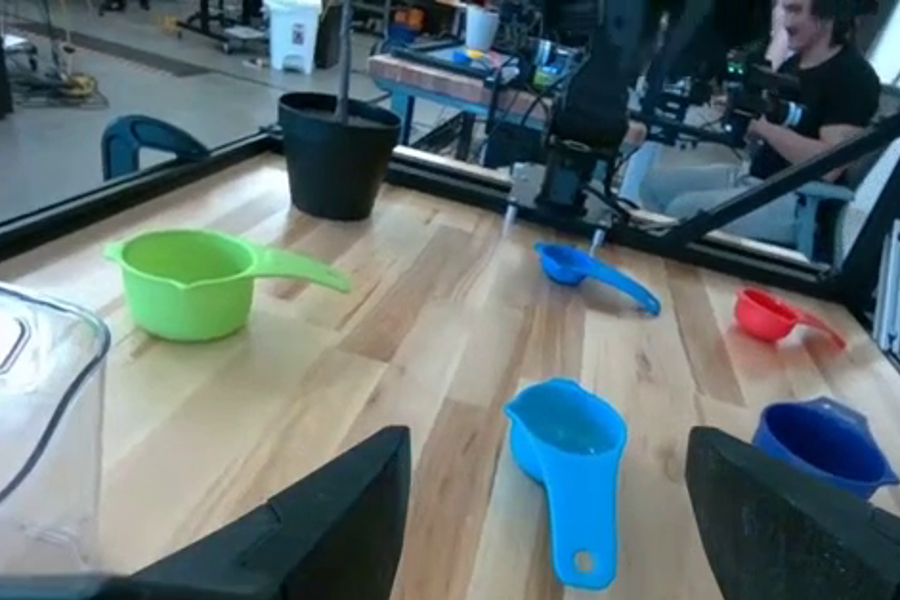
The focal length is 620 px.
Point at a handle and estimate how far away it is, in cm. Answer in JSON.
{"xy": [278, 264], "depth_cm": 40.4}
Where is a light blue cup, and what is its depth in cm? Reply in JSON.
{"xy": [566, 427], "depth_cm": 37.0}
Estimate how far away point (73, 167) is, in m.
2.582
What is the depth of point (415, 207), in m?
0.696
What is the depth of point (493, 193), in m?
0.748
